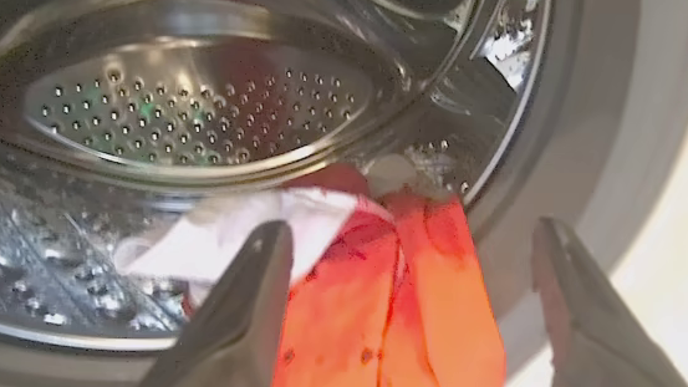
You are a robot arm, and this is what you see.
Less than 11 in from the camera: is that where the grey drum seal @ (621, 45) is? Yes.
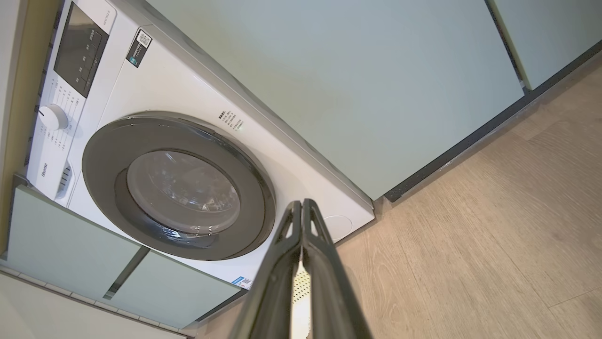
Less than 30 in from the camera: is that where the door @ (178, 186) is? Yes.
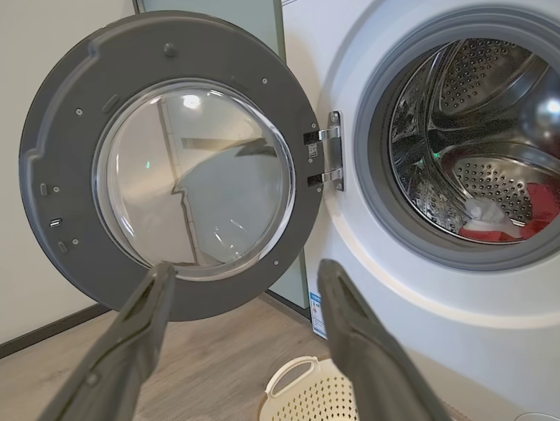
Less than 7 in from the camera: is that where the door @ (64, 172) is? No.
